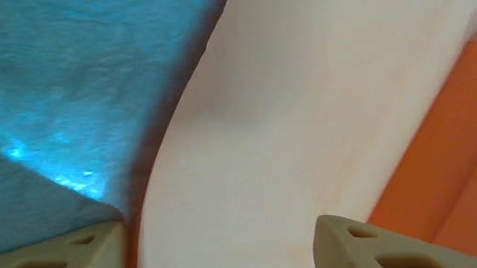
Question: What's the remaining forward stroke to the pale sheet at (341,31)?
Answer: 5.5 cm

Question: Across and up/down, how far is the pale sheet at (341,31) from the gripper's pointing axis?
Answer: 4.3 cm to the right, 3.9 cm up

